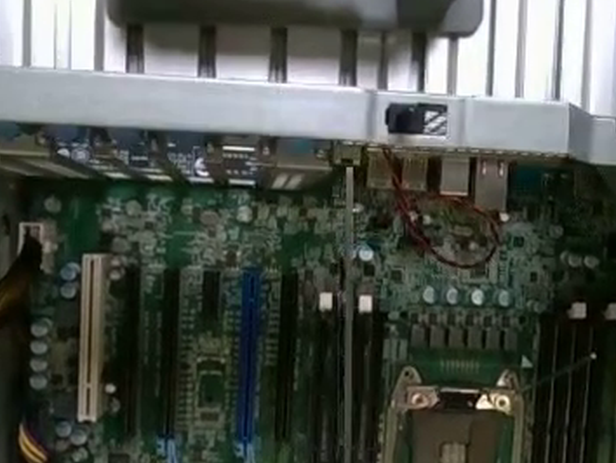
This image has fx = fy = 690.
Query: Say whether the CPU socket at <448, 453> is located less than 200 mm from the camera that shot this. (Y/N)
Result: N.
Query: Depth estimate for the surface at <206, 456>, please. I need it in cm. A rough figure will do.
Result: Approx. 36 cm.
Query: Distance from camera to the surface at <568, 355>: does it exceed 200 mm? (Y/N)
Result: Y.
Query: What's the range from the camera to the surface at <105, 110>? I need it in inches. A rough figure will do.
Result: Approx. 8 in.
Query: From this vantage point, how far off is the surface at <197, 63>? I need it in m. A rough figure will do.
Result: Approx. 0.38 m.
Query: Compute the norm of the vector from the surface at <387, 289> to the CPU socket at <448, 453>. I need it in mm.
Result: Approx. 96 mm.
